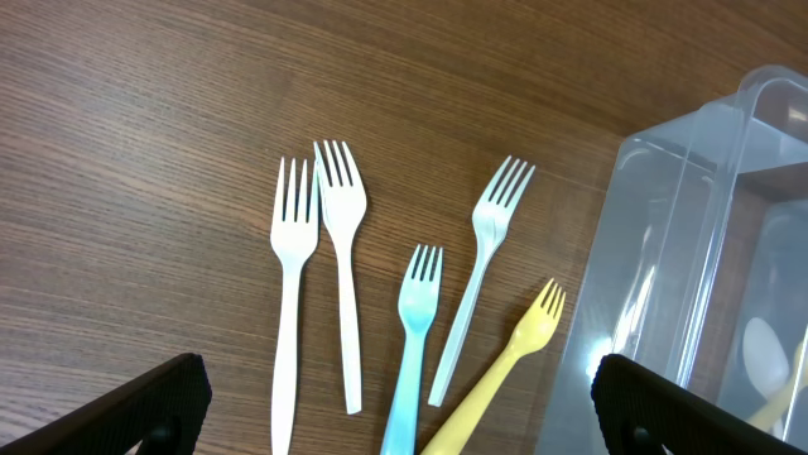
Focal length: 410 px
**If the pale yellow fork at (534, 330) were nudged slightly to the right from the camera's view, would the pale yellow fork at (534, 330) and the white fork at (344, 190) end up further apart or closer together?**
further apart

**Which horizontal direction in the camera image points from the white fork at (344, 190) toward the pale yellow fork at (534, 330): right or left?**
right

